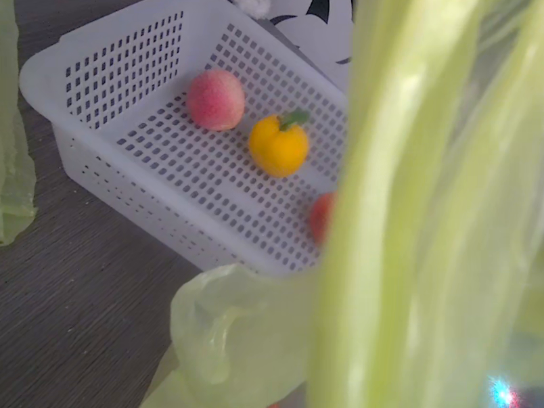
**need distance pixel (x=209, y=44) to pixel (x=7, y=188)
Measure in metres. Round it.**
Roughly 0.28 metres in a straight line.

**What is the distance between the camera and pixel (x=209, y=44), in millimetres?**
Around 560 millimetres.

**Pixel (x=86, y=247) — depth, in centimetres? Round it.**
The camera is 42 centimetres from pixel (x=86, y=247).

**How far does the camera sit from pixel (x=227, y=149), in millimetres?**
Somewhere near 553 millimetres.

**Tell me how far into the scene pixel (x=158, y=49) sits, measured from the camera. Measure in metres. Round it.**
Close to 0.51 metres.

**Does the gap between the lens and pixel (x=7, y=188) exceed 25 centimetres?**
yes

